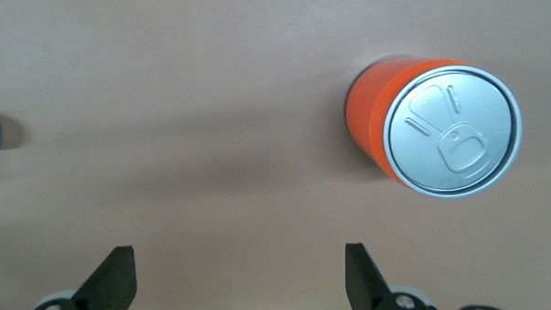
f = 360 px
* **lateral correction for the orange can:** right by 22.2 centimetres
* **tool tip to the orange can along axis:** 26.7 centimetres
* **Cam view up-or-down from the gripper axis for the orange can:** up
